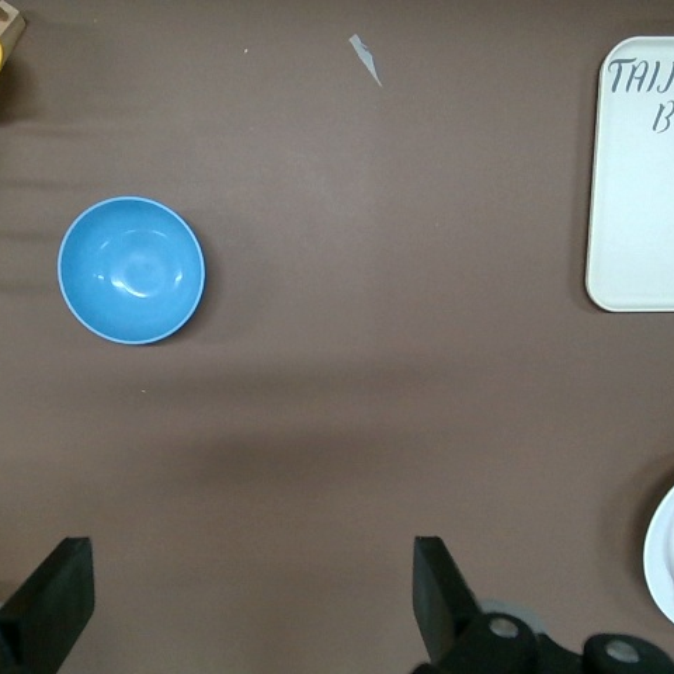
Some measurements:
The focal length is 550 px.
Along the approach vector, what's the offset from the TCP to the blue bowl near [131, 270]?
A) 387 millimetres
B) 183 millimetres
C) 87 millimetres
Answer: A
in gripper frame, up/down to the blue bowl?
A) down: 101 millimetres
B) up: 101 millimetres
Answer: B
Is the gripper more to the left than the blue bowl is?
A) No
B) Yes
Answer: A
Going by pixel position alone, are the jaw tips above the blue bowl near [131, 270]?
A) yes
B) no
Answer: B
